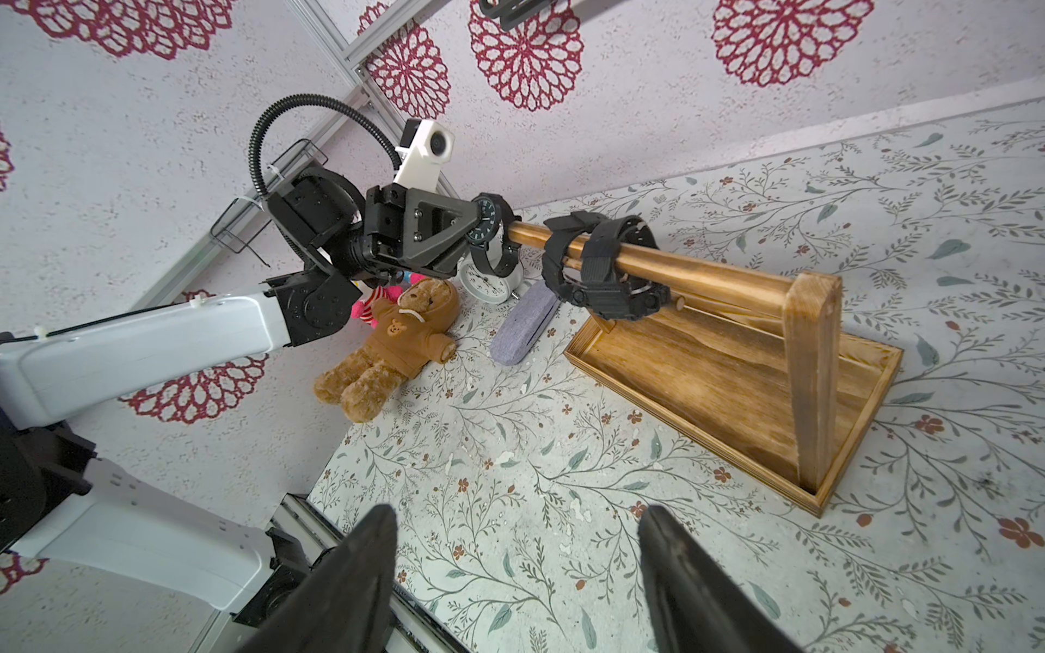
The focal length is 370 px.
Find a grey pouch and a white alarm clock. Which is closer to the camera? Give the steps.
Grey pouch: at (524, 325), depth: about 58.1 cm
White alarm clock: at (491, 289), depth: about 67.7 cm
Comparison: 58.1 < 67.7
Closer: grey pouch
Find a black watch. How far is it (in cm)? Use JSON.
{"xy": [495, 211], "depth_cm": 31.8}
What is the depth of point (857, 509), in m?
0.29
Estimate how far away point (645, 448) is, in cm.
40.5
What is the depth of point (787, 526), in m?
0.31
